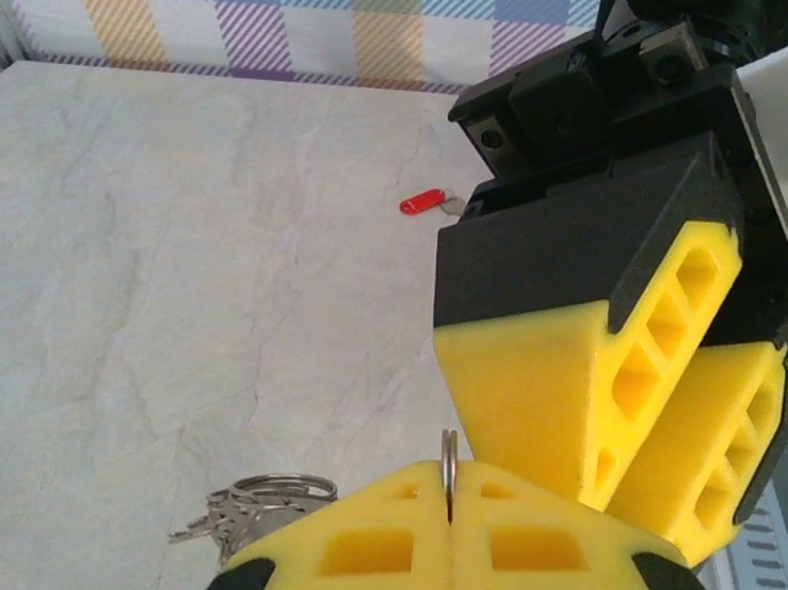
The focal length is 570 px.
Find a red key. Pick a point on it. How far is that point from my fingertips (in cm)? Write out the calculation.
Where the fingertips would meet: pixel (450, 493), depth ≈ 9.3 cm
Red key: pixel (429, 199), depth ≈ 56.6 cm
Ahead = object depth - fingertip depth = 56.6 - 9.3 = 47.3 cm
Right of the fingertips ≈ -1.6 cm
Down from the fingertips ≈ -11.2 cm
Straight-line distance = sqrt(ahead^2 + right^2 + down^2) = sqrt(47.3^2 + (-1.6)^2 + (-11.2)^2) = 48.6 cm
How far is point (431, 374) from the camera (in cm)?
43.6
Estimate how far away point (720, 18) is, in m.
0.17
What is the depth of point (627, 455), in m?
0.09
